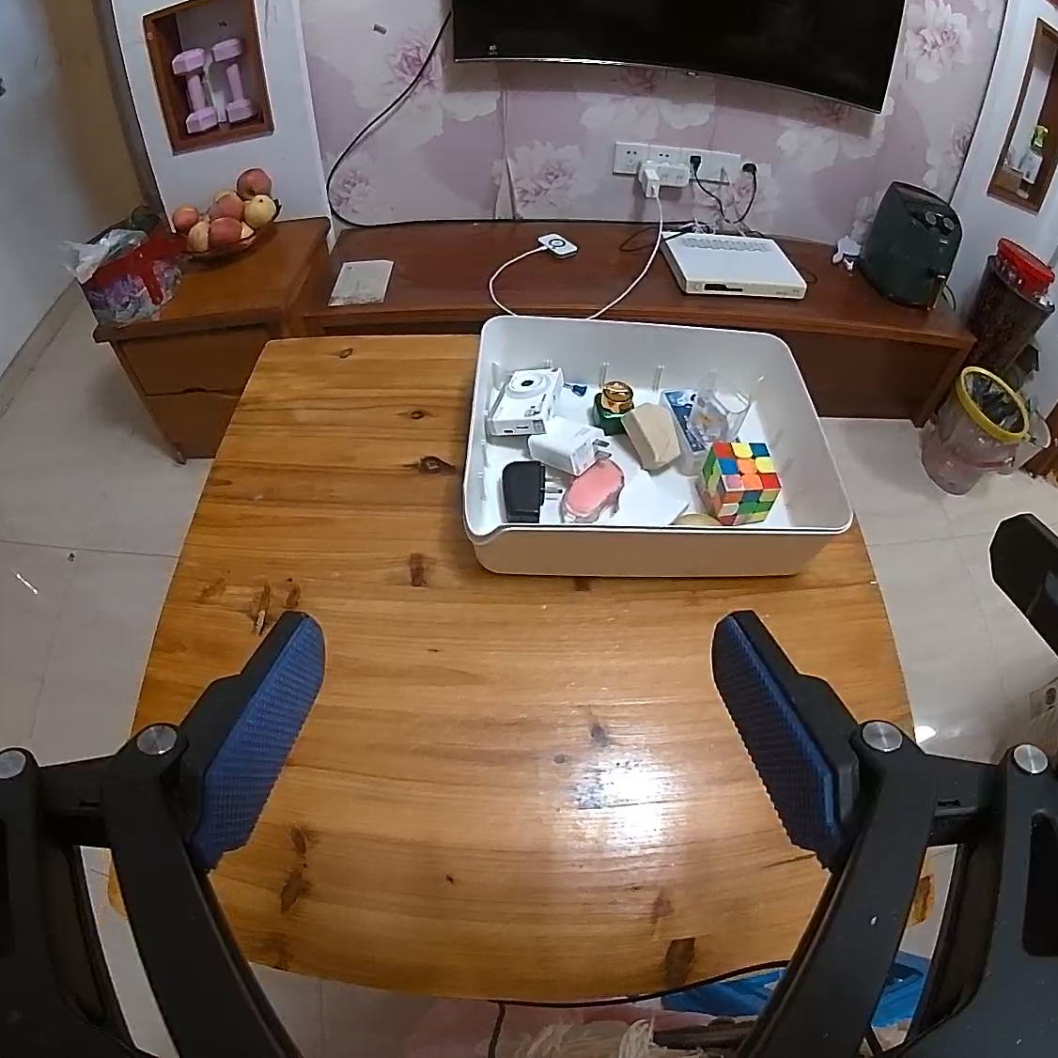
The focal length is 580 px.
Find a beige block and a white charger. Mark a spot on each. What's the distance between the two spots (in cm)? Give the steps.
Beige block: at (653, 435), depth: about 51.2 cm
White charger: at (565, 447), depth: about 49.3 cm
Difference in the image plane: about 8.3 cm
Depth difference = 51.2 - 49.3 = 1.9 cm
Total distance = sqrt(difference in the image plane^2 + depth difference^2) = sqrt(8.3^2 + 1.9^2) = 8.5 cm
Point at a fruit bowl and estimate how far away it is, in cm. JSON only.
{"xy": [225, 218], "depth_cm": 103.5}
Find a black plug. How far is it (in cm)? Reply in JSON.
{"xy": [524, 490], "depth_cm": 48.6}
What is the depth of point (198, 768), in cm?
6.7
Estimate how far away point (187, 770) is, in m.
0.066
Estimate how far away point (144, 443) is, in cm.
140.3
